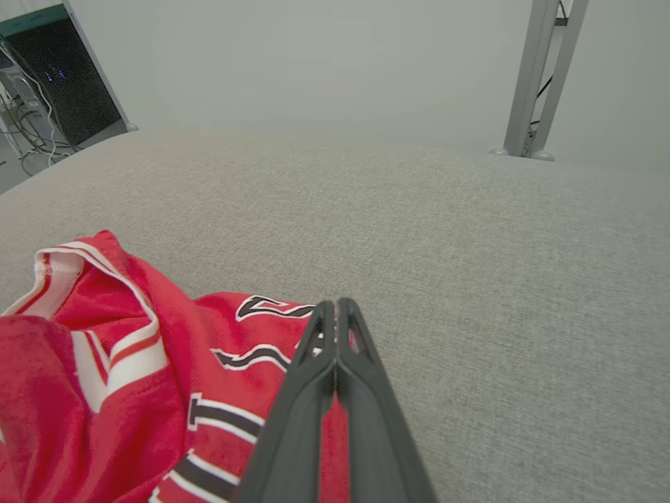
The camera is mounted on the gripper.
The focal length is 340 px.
Question: The spot at (x=313, y=247): more than 0.1 m from the lens or not? Yes or no?
Answer: yes

Question: Looking at this photo, what's the depth of the spot at (x=517, y=441)?
Answer: 0.150 m

Question: camera to the spot at (x=221, y=440) distance pls
Answer: 0.107 m

Question: Find the depth of the garment seen at (x=114, y=376).
Answer: 0.122 m

Question: Find the distance between the spot at (x=38, y=437) and the camera.
Answer: 0.107 m

